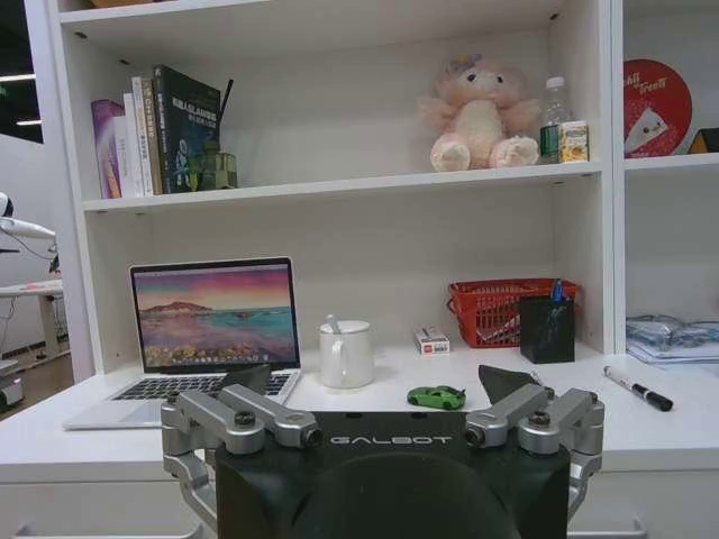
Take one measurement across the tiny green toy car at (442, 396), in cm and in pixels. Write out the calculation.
True size ~ 8.0 cm
Edges: (408, 392), (464, 400)
Size in pixels = sqrt((464 - 408)**2 + (400 - 392)**2) = 57 px
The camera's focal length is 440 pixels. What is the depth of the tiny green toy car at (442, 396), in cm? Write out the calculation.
Depth = focal length * true size / size in pixels = 440 * 8.0 / 57 = 61.8 cm
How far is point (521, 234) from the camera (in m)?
1.015
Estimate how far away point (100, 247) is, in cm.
88.9
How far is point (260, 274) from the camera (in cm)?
77.5
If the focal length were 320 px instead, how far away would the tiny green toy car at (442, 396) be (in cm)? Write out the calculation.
Depth = focal length * true size / size in pixels = 320 * 8.0 / 57 = 44.9 cm
